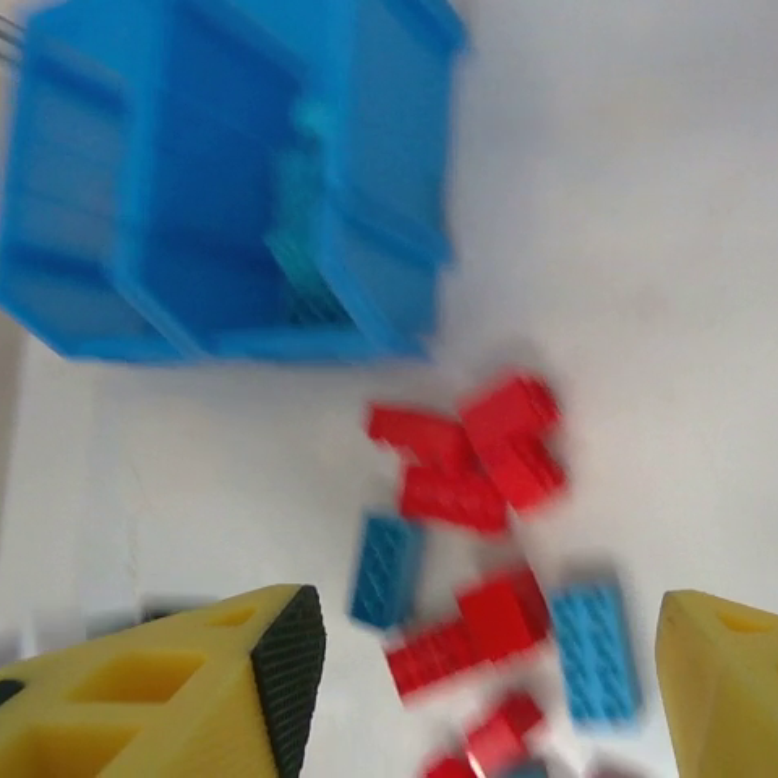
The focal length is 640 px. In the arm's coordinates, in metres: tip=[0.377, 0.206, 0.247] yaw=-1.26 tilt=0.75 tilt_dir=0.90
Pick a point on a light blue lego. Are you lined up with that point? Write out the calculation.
Light blue lego: pixel (598, 668)
Spot straight below the gripper: (714, 521)
Offset right in the image ≈ -0.051 m
Offset up in the image ≈ -0.069 m
Image right, in the arm's axes = (cos(yaw), sin(yaw)) = (cos(-1.26), sin(-1.26)) = (0.306, -0.952)
Image up, in the arm's axes = (-sin(yaw), cos(yaw)) = (0.952, 0.306)
Move = offset right × image right + offset up × image up = -0.051 × (0.306, -0.952) + (-0.069) × (0.952, 0.306) = (-0.081, 0.027) m
New position = tip + move = (0.377, 0.206) + (-0.081, 0.027) = (0.296, 0.233) m
Length of the move = √((-0.081)² + 0.027²) = 0.085 m
Lined up (within 0.02 m)? 0.085 ≥ 0.02, so no
